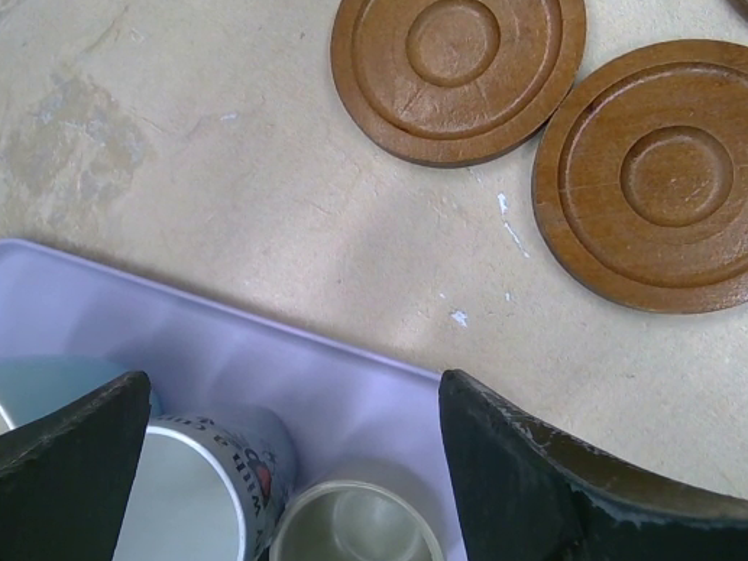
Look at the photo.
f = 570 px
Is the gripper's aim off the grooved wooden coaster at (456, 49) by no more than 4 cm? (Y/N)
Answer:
N
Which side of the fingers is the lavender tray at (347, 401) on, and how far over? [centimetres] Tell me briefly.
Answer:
Approximately 2.0 cm right.
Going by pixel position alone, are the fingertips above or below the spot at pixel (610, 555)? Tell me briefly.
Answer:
In the picture, the fingertips are above the spot at pixel (610, 555).
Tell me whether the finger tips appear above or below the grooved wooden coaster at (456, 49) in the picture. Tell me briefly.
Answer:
In the picture, the finger tips are below the grooved wooden coaster at (456, 49).
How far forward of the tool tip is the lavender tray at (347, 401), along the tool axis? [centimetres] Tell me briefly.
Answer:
Something like 5.7 cm.
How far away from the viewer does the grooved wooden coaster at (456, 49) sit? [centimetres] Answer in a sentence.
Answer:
The depth is 24.9 cm.
